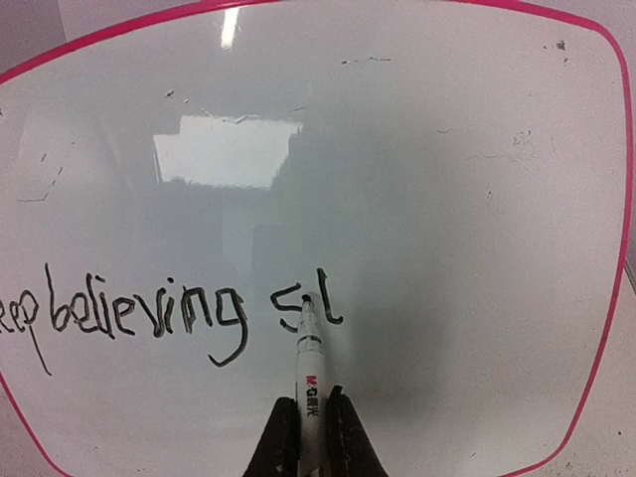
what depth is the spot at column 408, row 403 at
16.7 cm
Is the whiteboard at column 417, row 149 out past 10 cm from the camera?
yep
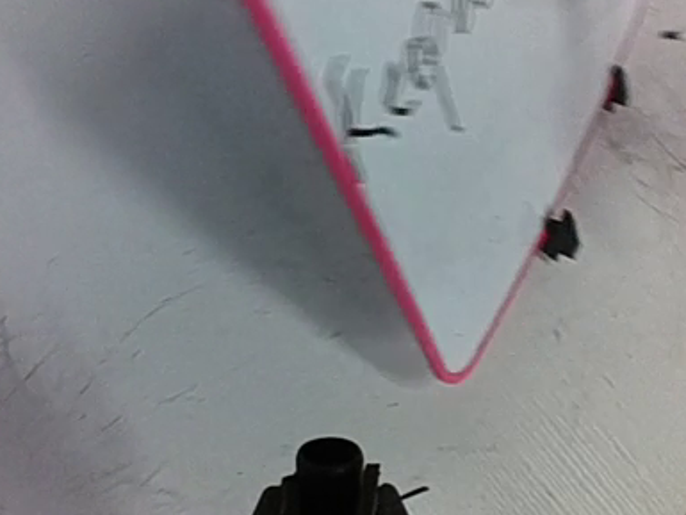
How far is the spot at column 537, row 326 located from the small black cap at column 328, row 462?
28.9 cm
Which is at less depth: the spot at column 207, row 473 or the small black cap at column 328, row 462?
the small black cap at column 328, row 462
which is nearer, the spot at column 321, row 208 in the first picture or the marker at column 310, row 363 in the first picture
the marker at column 310, row 363 in the first picture
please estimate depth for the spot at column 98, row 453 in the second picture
28.1 cm
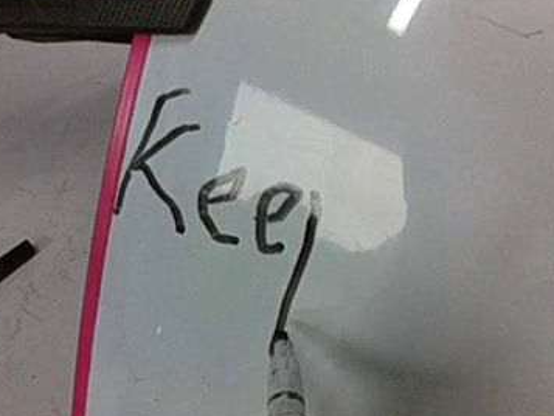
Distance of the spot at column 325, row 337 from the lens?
14.4 cm
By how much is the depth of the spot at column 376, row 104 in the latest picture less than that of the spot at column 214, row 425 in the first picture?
3.9 cm
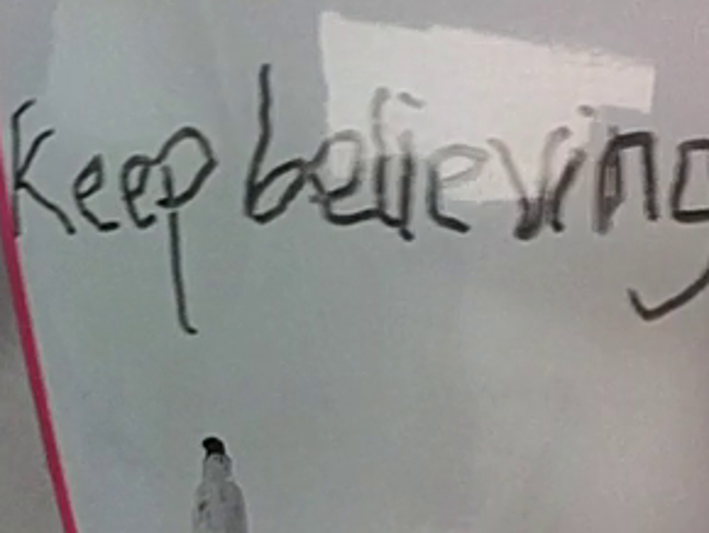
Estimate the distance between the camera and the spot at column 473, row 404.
20.8 cm
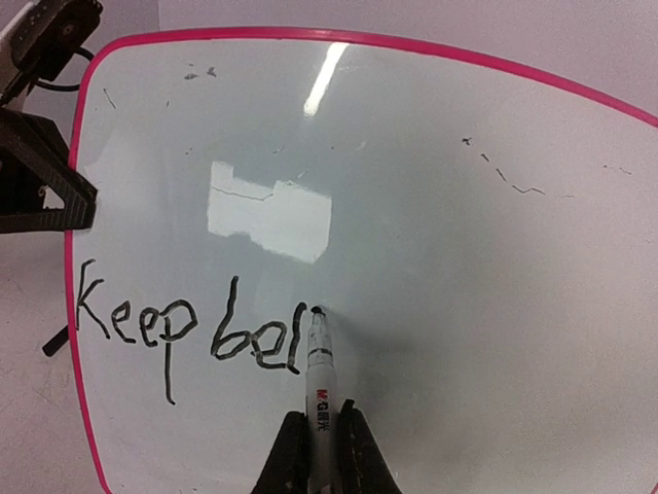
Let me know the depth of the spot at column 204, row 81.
13.8 cm
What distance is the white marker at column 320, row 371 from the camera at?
11.2 cm
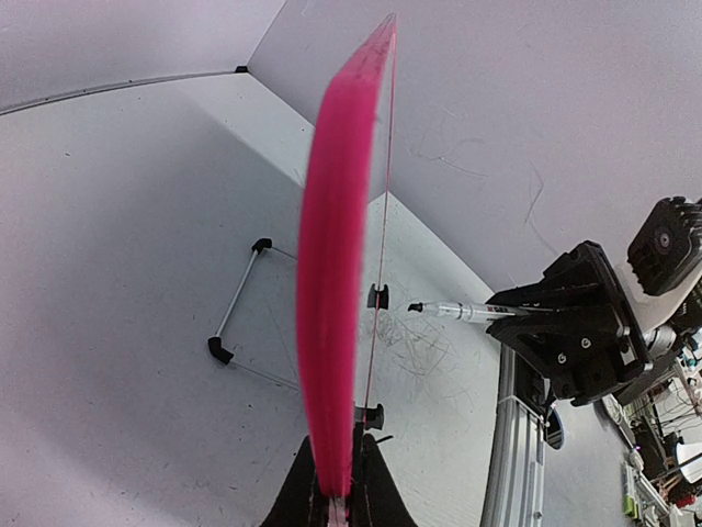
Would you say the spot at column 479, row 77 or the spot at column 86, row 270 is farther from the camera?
the spot at column 479, row 77
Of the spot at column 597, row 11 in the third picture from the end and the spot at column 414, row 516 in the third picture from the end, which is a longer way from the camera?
the spot at column 414, row 516 in the third picture from the end
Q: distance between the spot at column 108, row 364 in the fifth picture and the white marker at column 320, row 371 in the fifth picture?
12.5 cm
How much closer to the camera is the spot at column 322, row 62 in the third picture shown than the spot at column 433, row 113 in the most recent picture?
51.2 cm
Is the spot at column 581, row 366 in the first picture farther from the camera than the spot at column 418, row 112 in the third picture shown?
yep
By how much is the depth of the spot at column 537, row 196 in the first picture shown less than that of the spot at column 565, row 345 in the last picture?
6.0 cm
